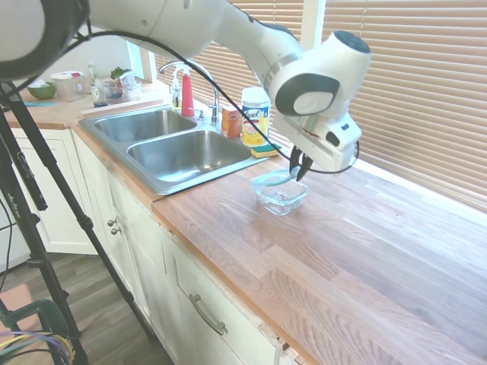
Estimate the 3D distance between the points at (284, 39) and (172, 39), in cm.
24.5
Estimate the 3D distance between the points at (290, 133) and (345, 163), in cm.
14.7
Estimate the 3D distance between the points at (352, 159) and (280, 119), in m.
0.184
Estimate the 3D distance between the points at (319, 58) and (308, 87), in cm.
5.2
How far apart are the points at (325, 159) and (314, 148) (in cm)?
3.2
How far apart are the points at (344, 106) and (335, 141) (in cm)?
6.4
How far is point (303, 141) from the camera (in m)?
0.652
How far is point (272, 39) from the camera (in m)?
0.513
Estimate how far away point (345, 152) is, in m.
0.575
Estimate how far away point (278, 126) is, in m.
0.694
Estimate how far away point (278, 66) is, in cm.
48.3
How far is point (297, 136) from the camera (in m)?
0.661
